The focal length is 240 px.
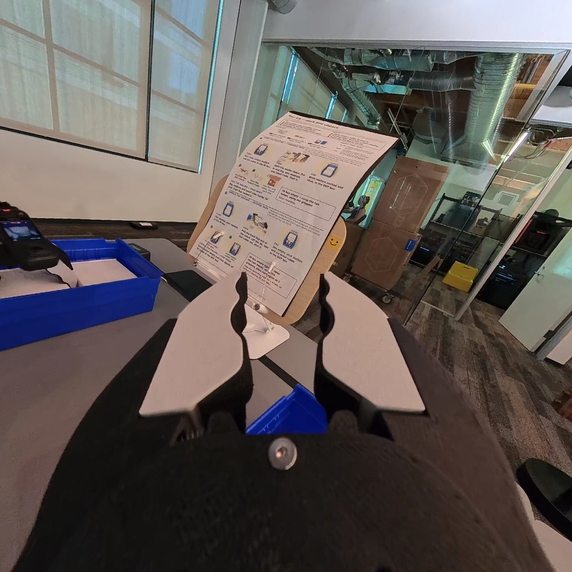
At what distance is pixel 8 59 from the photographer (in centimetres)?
181.1

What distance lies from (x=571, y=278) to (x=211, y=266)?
4489 millimetres

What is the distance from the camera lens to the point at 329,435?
54mm

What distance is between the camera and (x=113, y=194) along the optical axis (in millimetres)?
2706

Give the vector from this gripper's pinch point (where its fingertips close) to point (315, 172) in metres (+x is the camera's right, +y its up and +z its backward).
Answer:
(0.058, 0.213, -0.319)

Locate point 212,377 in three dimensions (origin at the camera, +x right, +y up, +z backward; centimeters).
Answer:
(-2.1, -2.7, -7.0)

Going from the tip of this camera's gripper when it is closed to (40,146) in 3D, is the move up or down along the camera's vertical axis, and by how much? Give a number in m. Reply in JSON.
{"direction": "up", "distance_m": 1.213}

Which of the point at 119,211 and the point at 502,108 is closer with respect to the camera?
the point at 119,211

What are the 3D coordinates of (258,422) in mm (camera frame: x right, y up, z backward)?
(-34, -166, -292)

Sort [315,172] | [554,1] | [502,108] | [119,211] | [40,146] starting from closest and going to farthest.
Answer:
[315,172] → [554,1] → [40,146] → [119,211] → [502,108]

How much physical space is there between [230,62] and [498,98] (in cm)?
361.2

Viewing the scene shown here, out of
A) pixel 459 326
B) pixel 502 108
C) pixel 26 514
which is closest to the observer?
pixel 26 514

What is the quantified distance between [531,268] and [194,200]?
5.590 metres

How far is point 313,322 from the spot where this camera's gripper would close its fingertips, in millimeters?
2069

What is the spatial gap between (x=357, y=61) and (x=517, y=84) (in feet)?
6.621

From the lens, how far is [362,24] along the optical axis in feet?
7.448

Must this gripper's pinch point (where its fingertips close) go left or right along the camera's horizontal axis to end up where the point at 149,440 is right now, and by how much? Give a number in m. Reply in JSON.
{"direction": "left", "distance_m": 0.031}

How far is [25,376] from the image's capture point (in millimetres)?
357

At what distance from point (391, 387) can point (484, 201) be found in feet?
20.553

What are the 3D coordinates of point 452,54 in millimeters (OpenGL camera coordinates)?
(1769, 2466, -2551)

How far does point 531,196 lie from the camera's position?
3.576m

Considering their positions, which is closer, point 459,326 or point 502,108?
point 459,326

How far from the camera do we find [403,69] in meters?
3.018

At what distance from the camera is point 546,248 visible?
154.33 inches

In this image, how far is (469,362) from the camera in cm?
236.2

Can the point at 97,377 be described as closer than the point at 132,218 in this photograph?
Yes

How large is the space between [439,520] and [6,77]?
325.5 centimetres
